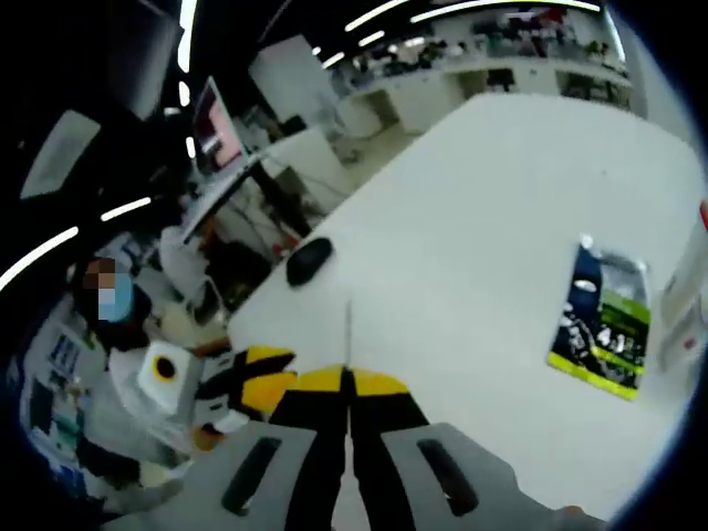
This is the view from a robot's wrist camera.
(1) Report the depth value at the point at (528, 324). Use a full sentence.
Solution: In camera coordinates, the point at (528, 324) has a depth of 129 mm.
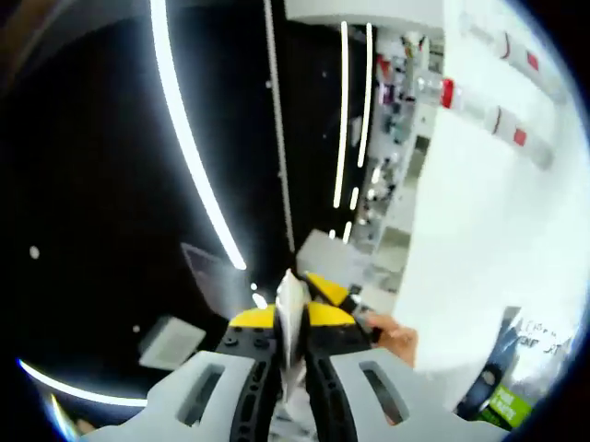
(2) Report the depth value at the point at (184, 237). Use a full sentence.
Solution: In camera coordinates, the point at (184, 237) has a depth of 2252 mm.
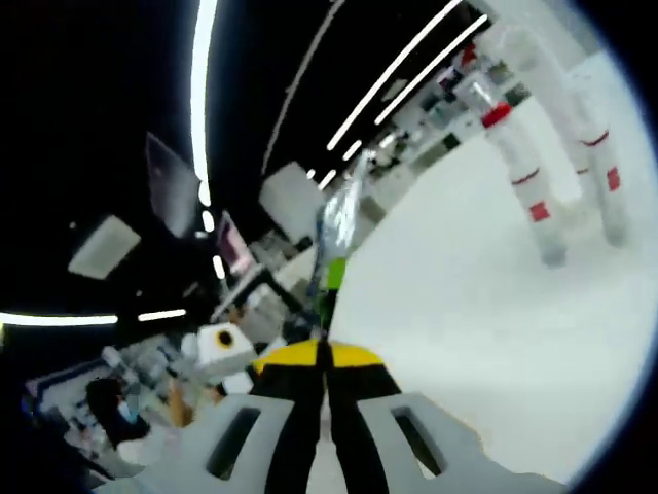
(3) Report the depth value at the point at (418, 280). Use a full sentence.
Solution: In camera coordinates, the point at (418, 280) has a depth of 302 mm.
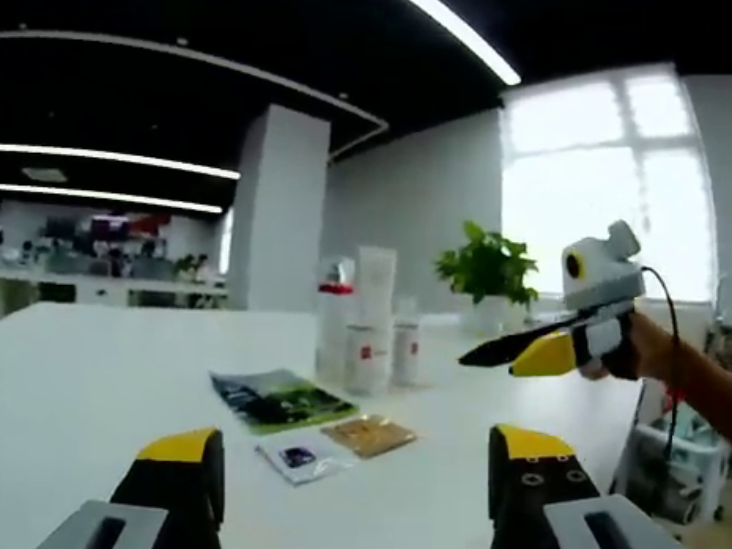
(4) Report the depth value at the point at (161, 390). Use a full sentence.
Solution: In camera coordinates, the point at (161, 390) has a depth of 295 mm.
